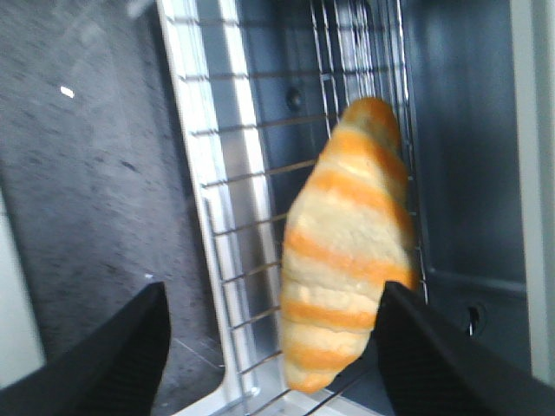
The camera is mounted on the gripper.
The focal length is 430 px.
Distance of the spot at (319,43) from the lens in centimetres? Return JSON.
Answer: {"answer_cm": 30.9}
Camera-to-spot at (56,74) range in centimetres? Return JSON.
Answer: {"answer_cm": 21.0}
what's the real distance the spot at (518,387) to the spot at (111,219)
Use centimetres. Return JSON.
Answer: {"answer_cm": 20.3}
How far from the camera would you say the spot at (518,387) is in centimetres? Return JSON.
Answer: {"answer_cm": 6.8}
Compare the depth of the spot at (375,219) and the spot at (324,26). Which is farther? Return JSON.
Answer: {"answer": "spot at (324,26)"}
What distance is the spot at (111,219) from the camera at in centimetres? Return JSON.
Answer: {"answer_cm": 22.7}
